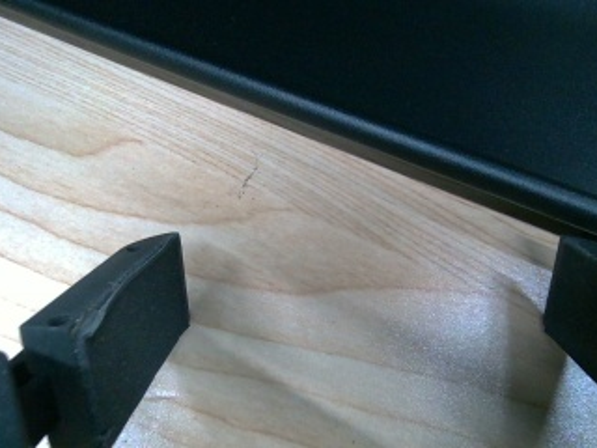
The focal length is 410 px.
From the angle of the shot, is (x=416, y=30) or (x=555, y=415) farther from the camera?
(x=416, y=30)

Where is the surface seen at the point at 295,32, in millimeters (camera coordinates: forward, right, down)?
(146, -1, -69)

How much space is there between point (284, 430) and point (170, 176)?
0.295 feet

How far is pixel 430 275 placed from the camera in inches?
4.91

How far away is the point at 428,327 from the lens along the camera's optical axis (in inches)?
4.65

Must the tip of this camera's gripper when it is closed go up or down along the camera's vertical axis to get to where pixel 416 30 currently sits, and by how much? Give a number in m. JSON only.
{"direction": "up", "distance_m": 0.078}

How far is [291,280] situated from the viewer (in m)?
0.127

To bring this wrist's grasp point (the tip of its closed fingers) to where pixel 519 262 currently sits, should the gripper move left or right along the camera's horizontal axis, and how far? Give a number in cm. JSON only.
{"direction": "right", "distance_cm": 5.3}

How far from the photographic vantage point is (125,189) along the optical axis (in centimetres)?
14.4

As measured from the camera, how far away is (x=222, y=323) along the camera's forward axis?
112mm

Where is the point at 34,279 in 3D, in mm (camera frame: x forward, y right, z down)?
(132, -82, 17)

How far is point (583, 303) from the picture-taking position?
0.254ft

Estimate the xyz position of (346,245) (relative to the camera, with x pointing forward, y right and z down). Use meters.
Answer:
(0.130, 0.016, 0.007)

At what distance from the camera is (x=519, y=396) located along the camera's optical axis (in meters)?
0.109

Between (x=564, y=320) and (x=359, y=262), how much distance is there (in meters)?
0.059

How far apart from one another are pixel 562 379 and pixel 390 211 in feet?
0.224

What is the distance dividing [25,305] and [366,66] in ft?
0.435

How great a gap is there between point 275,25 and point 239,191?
2.46 inches

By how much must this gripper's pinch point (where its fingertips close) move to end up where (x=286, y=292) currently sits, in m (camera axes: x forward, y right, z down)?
(0.014, -0.021, 0.014)

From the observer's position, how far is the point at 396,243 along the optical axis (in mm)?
130

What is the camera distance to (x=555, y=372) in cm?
10.5

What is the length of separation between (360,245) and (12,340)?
0.108 m

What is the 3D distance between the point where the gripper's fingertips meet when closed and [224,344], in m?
0.044
